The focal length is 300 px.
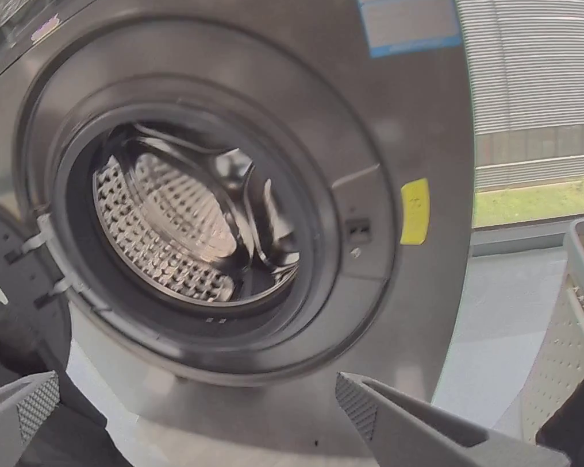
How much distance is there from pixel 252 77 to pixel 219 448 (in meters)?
0.64

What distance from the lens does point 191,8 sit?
180mm

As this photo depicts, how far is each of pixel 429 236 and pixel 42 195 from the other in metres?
0.43

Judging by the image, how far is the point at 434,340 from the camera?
318 millimetres

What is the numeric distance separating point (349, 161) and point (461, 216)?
105 mm

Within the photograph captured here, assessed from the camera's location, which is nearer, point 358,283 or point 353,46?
point 353,46

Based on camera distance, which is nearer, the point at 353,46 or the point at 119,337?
the point at 353,46

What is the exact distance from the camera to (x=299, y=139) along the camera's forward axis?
23.7cm

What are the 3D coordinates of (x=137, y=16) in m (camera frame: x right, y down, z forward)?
(-0.110, -0.175, 0.181)

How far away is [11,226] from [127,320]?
0.21 m

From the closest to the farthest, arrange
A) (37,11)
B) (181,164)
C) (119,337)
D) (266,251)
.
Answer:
(37,11) < (119,337) < (181,164) < (266,251)

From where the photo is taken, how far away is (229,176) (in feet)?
1.81

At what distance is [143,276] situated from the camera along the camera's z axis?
42.7 centimetres

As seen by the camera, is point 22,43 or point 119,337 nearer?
point 22,43

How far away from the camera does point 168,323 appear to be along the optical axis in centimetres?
39.6

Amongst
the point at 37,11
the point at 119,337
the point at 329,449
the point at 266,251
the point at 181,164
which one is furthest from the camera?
the point at 266,251

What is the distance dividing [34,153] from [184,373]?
38.0 cm

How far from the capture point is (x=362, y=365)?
34.8cm

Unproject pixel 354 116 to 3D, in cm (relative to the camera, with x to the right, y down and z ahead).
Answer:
(4.9, -8.4, 21.8)

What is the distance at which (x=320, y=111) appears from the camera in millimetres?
221

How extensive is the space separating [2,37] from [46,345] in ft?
1.31

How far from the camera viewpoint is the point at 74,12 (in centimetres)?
17.2

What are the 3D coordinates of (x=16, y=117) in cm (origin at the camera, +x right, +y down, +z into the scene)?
(-30.0, -13.7, 22.7)
